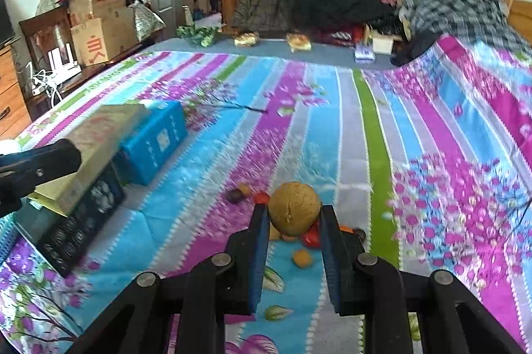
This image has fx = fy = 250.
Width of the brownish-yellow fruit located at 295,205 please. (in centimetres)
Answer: 2.4 centimetres, roughly.
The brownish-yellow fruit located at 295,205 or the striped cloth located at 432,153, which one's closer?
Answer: The brownish-yellow fruit, it seems.
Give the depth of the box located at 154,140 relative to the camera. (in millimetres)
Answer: Maybe 401 millimetres.
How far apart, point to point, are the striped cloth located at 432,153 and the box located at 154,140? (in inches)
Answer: I'd say 22.6 inches.
